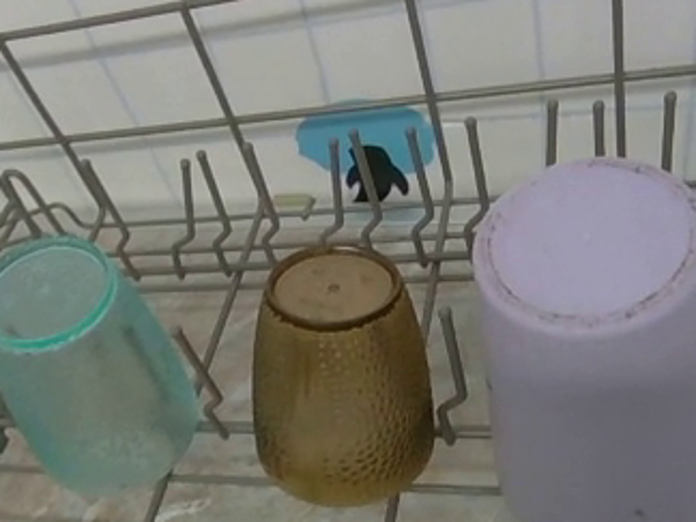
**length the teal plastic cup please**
0.116m

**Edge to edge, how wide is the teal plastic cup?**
0.068m

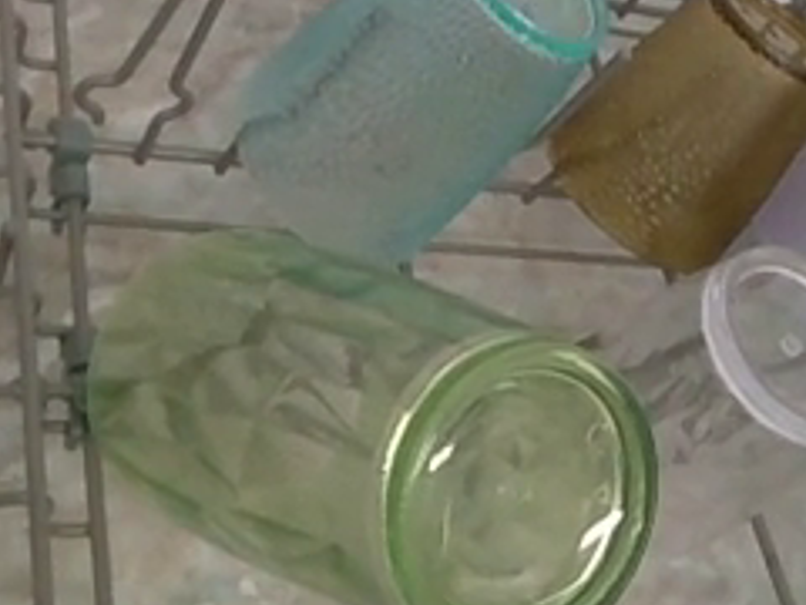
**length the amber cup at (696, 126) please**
0.095m

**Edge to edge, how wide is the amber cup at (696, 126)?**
0.064m

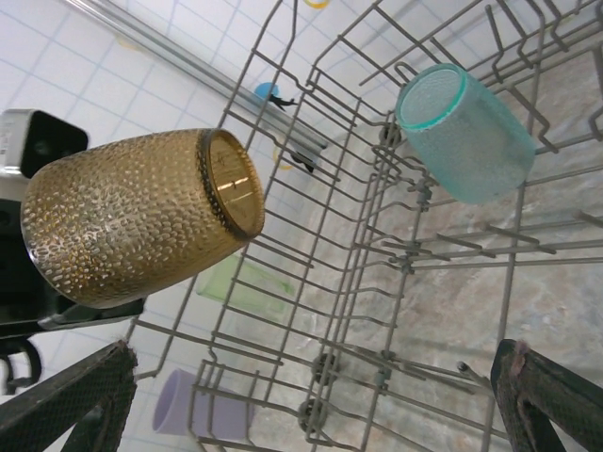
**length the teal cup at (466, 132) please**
0.120m

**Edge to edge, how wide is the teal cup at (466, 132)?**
0.068m

